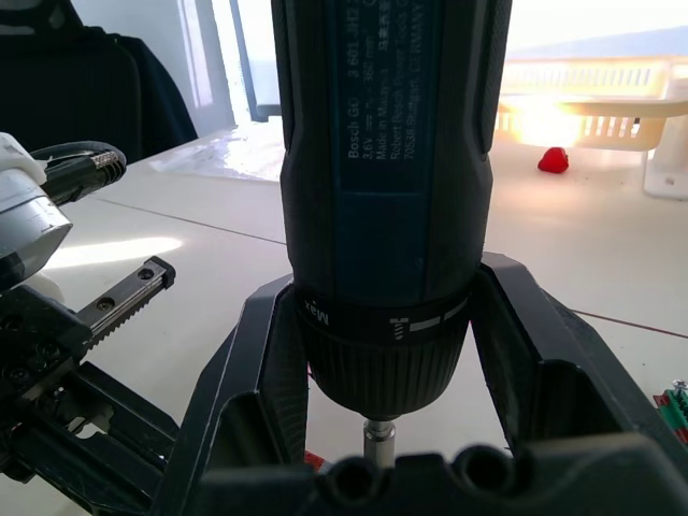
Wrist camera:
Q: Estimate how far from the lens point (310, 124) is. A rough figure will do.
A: about 64 millimetres
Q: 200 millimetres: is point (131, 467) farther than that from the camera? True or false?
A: false
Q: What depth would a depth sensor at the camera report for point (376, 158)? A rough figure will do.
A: about 62 millimetres
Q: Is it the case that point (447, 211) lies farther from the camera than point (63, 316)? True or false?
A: false
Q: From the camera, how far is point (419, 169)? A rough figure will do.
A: about 62 millimetres
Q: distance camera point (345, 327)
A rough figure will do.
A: about 76 millimetres
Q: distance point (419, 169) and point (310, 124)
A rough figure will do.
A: about 18 millimetres
